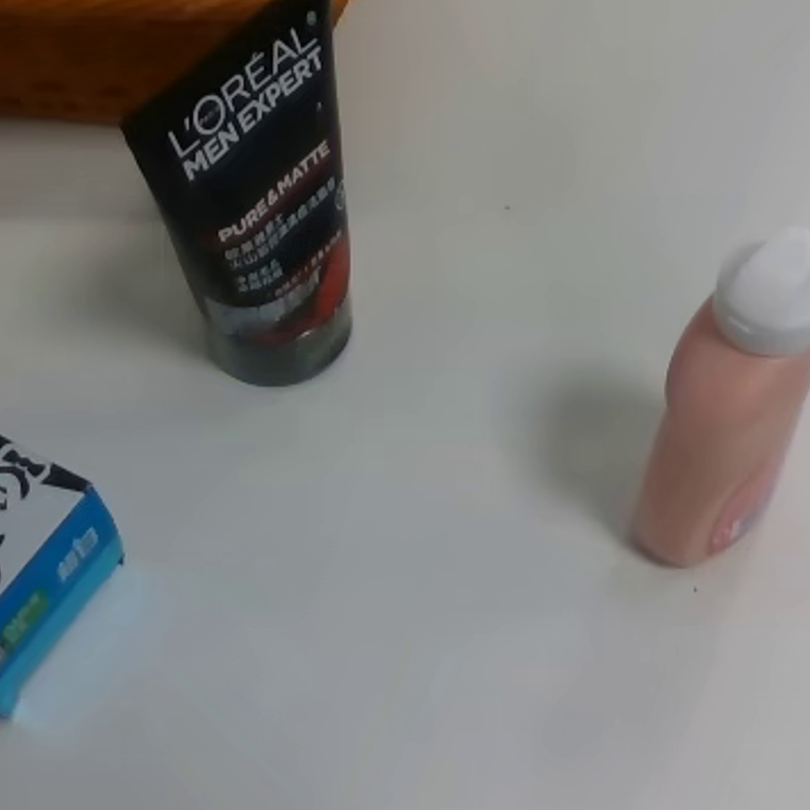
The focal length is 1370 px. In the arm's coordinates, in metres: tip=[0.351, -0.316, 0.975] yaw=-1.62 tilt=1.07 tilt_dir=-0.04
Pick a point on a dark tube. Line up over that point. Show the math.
Dark tube: at (255, 196)
Spot straight below the gripper: below the image
Offset right in the image ≈ -0.062 m
Offset up in the image ≈ 0.216 m
Image right, in the arm's axes = (cos(yaw), sin(yaw)) = (cos(-1.62), sin(-1.62)) = (-0.049, -0.999)
Image up, in the arm's axes = (-sin(yaw), cos(yaw)) = (0.999, -0.049)
Move = offset right × image right + offset up × image up = -0.062 × (-0.049, -0.999) + 0.216 × (0.999, -0.049) = (0.219, 0.051) m
Goal = tip + move = (0.351, -0.316) + (0.219, 0.051) = (0.570, -0.265) m
Length of the move = √(0.219² + 0.051²) = 0.225 m
Already lined up (within 0.02 m)? 0.225 ≥ 0.02, so no
